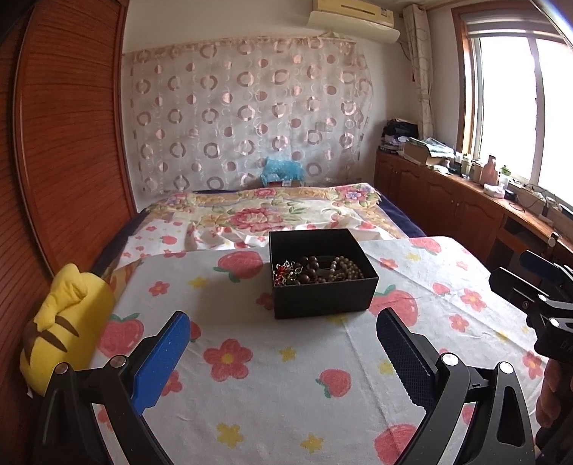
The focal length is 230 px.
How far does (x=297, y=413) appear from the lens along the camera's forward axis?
0.556 feet

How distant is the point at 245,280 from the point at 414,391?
0.304 meters

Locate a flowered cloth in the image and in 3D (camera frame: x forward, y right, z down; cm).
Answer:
(269, 367), at (21.6, -1.8, 14.2)

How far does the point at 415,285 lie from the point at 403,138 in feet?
6.629

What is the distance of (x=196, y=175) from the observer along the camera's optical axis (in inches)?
79.39

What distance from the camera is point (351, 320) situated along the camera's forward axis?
273mm

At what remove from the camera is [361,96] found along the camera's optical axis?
6.171 ft

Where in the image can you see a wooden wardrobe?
(38, 159)

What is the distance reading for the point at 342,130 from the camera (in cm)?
201.5

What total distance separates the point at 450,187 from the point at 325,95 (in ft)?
4.372

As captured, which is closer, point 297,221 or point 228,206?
point 297,221

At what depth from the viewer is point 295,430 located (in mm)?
153

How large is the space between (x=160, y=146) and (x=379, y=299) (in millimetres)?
2186

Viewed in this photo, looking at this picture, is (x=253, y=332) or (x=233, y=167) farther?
(x=233, y=167)

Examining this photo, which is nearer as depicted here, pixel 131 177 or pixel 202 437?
pixel 202 437

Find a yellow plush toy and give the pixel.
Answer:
[65, 329]

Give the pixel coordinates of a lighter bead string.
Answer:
[347, 269]

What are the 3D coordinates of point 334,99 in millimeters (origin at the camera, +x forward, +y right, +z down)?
(1873, 440, -1241)

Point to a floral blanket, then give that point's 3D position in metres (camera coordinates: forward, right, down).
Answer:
[269,212], at (1.253, -0.093, -0.106)

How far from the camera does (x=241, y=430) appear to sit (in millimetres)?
151

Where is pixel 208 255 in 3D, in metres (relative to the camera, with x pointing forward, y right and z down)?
(0.399, -0.140, 0.040)

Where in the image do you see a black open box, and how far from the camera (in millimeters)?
(322,276), 320 millimeters

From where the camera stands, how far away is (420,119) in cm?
175.8
